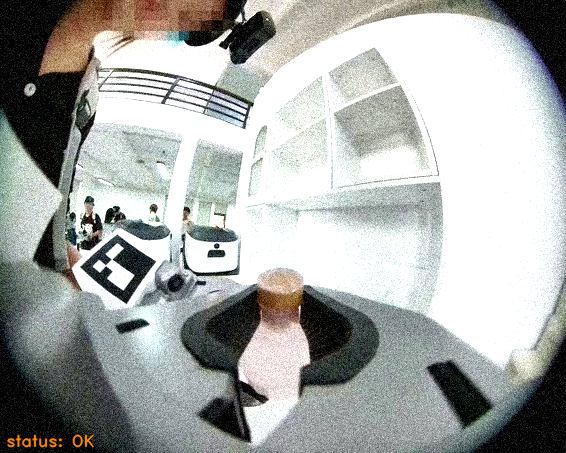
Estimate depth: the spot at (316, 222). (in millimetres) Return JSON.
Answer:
{"answer_mm": 756}
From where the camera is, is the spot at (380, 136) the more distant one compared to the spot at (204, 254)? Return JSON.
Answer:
{"answer": false}
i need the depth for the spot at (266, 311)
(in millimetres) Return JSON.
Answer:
{"answer_mm": 85}
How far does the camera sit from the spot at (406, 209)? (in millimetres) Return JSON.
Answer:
{"answer_mm": 406}
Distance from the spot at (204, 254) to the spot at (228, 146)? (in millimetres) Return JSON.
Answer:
{"answer_mm": 1721}
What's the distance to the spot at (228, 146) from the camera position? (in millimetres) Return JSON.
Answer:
{"answer_mm": 1881}
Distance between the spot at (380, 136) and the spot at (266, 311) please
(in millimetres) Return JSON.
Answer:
{"answer_mm": 737}
